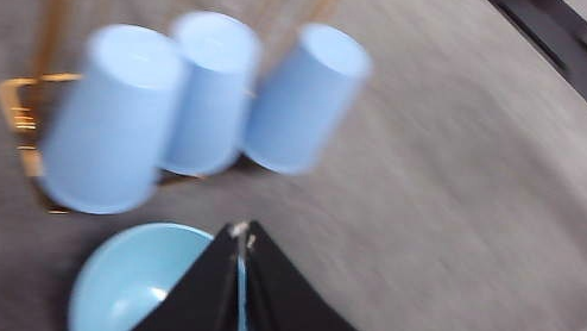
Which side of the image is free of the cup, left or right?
right
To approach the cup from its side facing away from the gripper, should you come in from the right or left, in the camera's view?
left
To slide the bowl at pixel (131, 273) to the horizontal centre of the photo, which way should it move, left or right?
right
